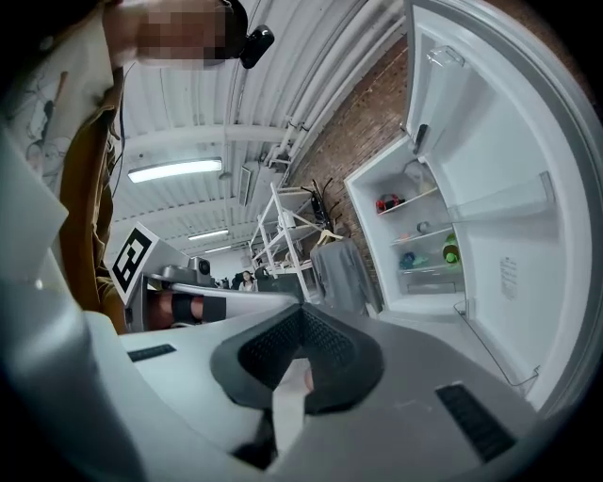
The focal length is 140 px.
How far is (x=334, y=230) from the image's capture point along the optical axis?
3.808 feet

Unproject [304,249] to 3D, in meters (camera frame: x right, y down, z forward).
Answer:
(0.057, 0.185, 2.412)

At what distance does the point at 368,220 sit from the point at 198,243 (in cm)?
472.4

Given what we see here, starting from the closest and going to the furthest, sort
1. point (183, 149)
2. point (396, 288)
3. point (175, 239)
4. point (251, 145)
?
point (396, 288)
point (183, 149)
point (251, 145)
point (175, 239)

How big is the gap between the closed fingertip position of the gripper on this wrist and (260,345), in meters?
0.044

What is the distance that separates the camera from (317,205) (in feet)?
4.158

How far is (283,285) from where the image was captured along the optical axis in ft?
6.158

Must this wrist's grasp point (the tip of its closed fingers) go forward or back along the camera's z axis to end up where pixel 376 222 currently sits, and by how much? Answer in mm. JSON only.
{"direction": "forward", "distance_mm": 689}

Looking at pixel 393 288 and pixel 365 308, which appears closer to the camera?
pixel 393 288

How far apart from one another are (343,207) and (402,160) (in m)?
0.954

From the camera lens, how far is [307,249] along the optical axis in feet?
7.623

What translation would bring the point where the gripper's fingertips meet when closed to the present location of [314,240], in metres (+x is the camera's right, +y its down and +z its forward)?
(0.199, -0.031, 2.020)

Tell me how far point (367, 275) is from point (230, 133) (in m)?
2.082

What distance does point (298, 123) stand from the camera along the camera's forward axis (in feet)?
4.656

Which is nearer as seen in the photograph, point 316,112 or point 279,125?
point 316,112

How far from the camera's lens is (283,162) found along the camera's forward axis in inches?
79.83

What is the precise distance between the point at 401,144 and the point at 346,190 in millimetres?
1010

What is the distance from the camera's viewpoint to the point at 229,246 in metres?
4.155

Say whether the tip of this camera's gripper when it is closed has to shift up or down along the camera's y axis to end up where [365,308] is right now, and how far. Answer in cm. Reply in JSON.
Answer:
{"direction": "down", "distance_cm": 49.7}

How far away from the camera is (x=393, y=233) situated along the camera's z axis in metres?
0.842

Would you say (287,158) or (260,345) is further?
(287,158)

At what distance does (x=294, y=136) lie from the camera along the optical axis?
168.7 centimetres

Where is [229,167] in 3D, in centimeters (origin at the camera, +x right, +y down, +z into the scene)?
(-127.4, -127.6, 220.7)

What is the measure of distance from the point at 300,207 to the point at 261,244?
229.8 cm

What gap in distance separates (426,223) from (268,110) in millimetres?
2002

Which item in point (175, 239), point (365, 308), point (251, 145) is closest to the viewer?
point (365, 308)

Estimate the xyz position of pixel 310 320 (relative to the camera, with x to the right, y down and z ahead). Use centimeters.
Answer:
(0.6, 5.8, 9.3)
